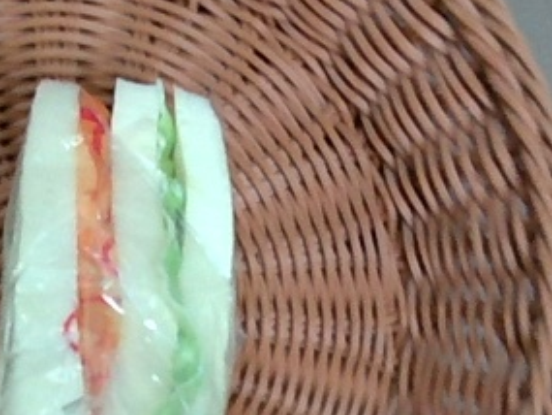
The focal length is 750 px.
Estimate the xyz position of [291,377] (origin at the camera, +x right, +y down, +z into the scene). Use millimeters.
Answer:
(5, 55, 241)

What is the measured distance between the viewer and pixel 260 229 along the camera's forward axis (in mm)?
237

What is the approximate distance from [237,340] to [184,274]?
9.6 centimetres

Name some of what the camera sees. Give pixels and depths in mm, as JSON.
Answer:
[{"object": "sandwich", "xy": [107, 326], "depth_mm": 134}]

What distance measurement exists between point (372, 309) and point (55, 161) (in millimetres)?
133

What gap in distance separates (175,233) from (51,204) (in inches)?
0.96

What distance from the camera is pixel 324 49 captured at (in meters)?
0.24

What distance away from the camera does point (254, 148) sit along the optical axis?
23.6 cm

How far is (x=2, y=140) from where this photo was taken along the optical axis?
0.742 feet

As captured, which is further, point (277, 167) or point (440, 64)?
point (277, 167)

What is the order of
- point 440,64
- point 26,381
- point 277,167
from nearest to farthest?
point 26,381, point 440,64, point 277,167

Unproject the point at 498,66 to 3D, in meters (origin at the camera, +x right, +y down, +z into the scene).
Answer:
(0.058, -0.037, 0.205)

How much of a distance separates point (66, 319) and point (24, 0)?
0.13m

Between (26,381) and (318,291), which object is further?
(318,291)

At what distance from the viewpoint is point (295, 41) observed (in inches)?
9.40

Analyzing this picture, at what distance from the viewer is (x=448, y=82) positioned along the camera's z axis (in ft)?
0.71

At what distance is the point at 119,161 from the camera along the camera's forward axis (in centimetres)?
15.0

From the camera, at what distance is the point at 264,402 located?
0.24 metres
